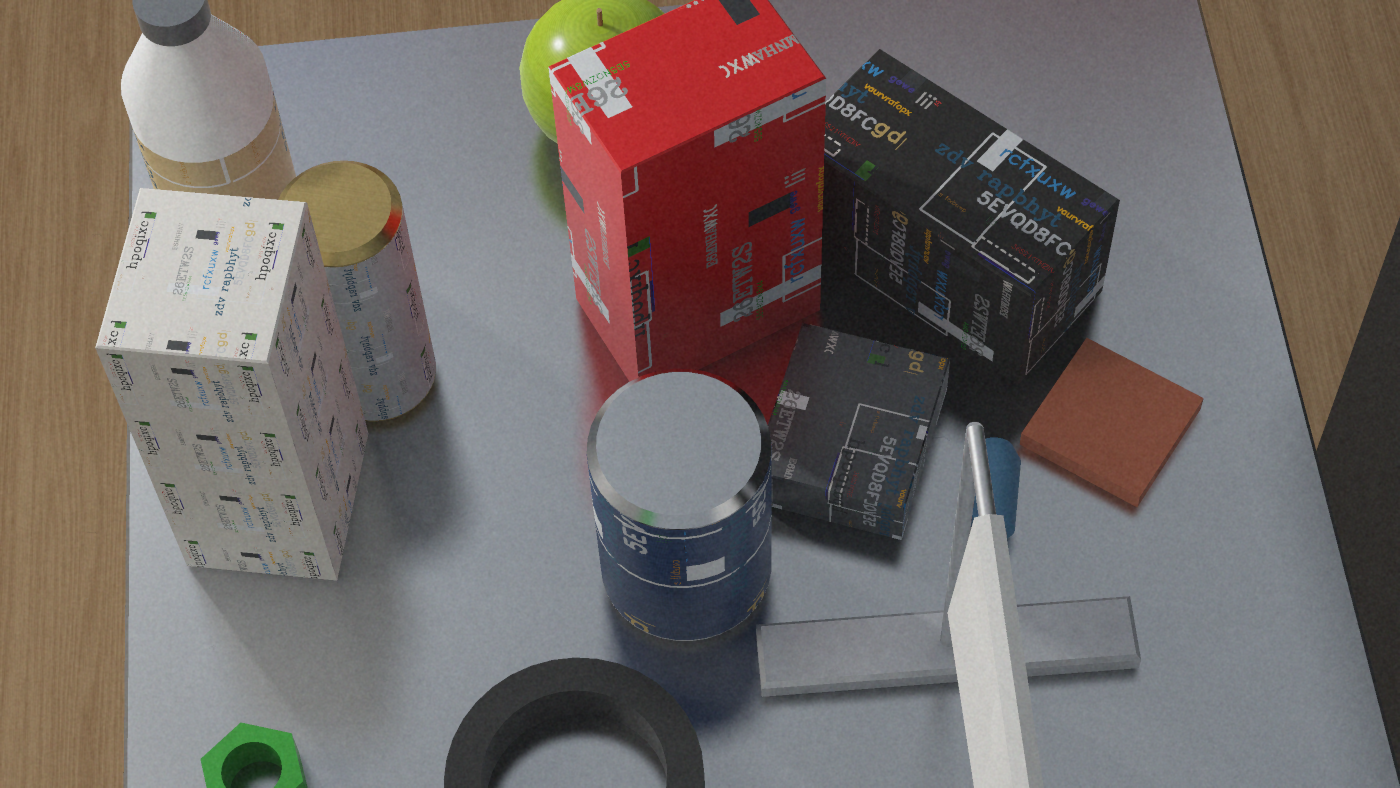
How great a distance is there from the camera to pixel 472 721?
3.558ft

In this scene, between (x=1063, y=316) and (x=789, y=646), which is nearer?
(x=789, y=646)

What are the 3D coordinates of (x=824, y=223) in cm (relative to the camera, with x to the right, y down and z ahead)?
(5.7, -7.8, 120.4)

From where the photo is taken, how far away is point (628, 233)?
3.533ft

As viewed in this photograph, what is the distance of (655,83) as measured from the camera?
106.2 cm

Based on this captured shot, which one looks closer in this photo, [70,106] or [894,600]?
[894,600]

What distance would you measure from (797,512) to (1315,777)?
9.70 inches

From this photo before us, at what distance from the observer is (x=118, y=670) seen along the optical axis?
1.958m

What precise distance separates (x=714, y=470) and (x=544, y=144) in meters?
0.278

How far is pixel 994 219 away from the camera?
1.145m

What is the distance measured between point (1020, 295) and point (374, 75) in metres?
0.355

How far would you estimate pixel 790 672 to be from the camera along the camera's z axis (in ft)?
3.627

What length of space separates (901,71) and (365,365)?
275 mm

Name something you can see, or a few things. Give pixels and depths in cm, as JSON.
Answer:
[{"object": "tile", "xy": [1111, 421], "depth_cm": 116.6}, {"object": "box", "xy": [854, 429], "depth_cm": 114.6}]

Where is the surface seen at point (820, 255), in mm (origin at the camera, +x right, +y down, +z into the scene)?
(54, -62, 1172)

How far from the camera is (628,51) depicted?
107.0 cm

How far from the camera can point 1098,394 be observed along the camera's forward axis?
3.850ft

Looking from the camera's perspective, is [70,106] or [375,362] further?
[70,106]
